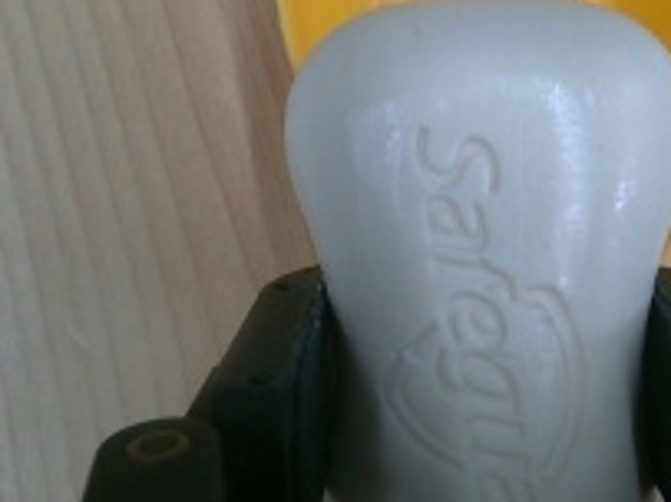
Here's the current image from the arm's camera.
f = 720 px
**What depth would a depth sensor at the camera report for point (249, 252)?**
178 mm

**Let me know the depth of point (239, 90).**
178 mm

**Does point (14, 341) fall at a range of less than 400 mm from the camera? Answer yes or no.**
yes

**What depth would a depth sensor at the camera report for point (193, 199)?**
178 mm

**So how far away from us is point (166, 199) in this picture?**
178 mm

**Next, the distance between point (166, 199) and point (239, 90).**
31 mm

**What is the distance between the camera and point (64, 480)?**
178 mm

